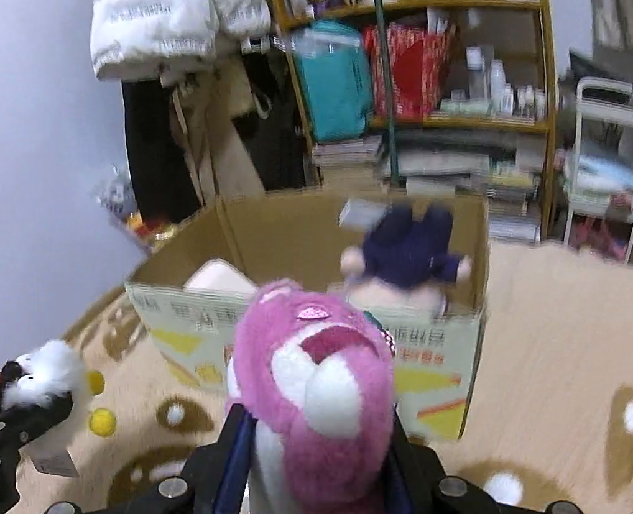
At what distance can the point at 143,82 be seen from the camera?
0.91 m

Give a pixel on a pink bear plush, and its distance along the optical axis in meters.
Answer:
(319,433), 0.080 meters

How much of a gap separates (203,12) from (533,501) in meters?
0.96

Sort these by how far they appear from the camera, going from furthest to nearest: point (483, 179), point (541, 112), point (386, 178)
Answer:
point (386, 178) → point (483, 179) → point (541, 112)

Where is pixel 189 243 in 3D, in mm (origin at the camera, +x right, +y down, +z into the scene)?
(-111, -14, 326)

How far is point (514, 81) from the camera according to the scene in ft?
3.08

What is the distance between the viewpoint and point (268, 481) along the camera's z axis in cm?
8.8

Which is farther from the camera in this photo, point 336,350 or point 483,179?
point 483,179

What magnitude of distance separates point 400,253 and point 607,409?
0.21 meters

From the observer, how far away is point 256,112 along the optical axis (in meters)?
1.12

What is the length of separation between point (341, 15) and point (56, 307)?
3.914 ft

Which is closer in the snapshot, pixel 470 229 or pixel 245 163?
pixel 470 229

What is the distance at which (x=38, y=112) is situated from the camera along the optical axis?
0.88 metres

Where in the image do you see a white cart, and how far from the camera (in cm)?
(606, 172), 68.4 cm

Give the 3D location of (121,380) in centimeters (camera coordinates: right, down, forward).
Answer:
(-19.8, 11.9, 33.7)

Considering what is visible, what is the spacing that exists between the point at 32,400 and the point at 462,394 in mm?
225

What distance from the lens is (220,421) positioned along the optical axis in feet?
0.90

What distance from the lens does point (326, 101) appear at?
0.95m

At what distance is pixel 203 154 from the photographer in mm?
1071
